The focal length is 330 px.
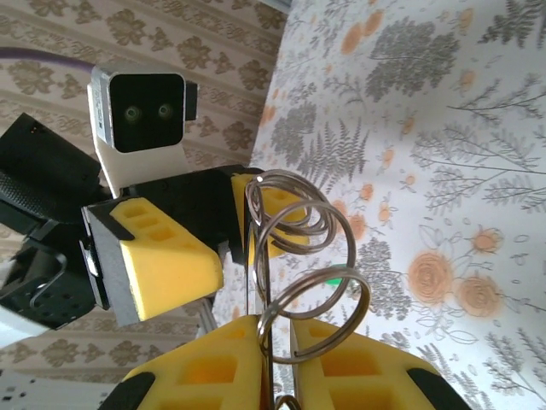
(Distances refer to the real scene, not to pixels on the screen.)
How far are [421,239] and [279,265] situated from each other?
0.261m

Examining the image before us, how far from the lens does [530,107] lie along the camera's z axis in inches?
8.69

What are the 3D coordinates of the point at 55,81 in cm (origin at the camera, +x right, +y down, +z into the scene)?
(-41.8, -23.3, 62.5)

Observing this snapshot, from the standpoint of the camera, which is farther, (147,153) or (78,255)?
(78,255)

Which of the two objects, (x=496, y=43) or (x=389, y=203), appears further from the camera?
(x=389, y=203)

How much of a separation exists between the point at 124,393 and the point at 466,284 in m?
0.245

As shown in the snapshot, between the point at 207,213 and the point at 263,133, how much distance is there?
1.600ft

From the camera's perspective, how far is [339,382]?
0.061 m

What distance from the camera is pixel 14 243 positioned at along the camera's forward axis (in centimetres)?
62.5

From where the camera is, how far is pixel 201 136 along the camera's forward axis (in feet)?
2.456

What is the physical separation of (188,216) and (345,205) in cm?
22.6

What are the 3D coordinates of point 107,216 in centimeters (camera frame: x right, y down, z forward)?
(-7.3, 0.5, 14.4)

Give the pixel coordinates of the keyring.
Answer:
[299,248]

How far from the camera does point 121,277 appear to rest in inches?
5.22

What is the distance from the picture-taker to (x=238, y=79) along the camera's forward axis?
751mm

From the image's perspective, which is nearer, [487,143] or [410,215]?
[487,143]

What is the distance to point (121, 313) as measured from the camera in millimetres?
145

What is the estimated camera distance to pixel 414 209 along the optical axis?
294mm
